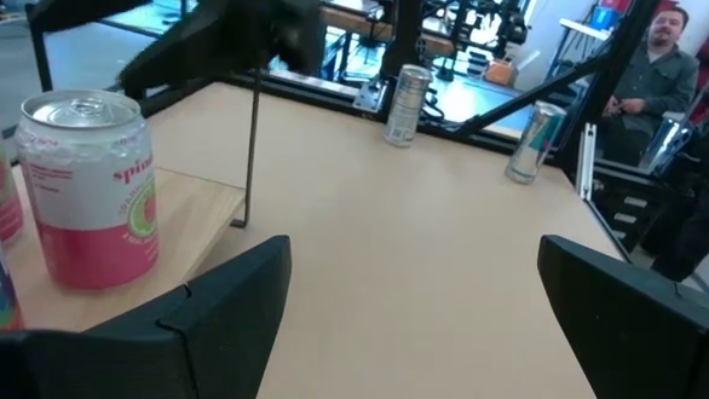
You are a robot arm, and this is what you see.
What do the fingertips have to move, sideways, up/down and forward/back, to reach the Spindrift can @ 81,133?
left 172 millimeters / up 10 millimeters / forward 110 millimeters
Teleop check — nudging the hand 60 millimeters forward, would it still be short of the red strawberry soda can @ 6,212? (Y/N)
Y
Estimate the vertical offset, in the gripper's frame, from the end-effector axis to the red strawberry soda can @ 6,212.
down 51 millimeters
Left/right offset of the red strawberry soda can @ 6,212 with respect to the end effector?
left 264 millimeters
